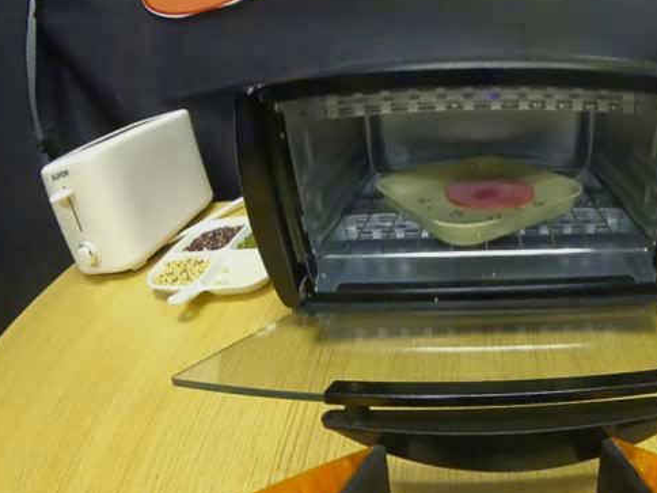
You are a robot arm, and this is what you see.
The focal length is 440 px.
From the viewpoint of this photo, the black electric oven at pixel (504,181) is 13.1 in away.
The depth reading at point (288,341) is 12.6 in.
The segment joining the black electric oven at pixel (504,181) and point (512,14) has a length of 12.8 in.
